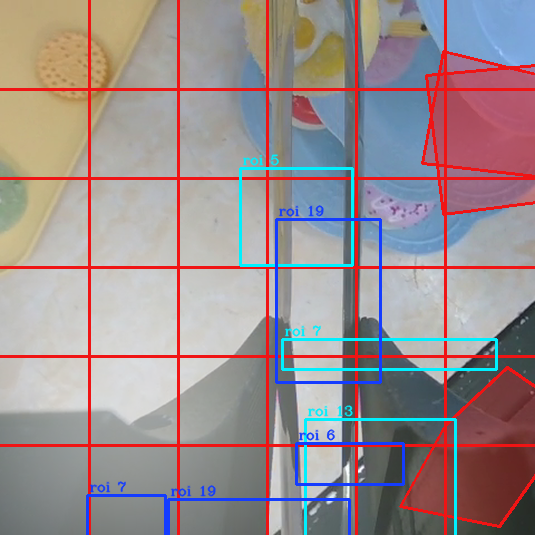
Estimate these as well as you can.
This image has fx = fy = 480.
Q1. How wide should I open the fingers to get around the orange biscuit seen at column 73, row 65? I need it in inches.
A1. 2.0 inches

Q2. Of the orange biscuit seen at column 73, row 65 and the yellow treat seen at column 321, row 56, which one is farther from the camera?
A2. the orange biscuit

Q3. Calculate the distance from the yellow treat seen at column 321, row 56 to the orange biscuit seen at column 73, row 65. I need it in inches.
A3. 10.0 inches

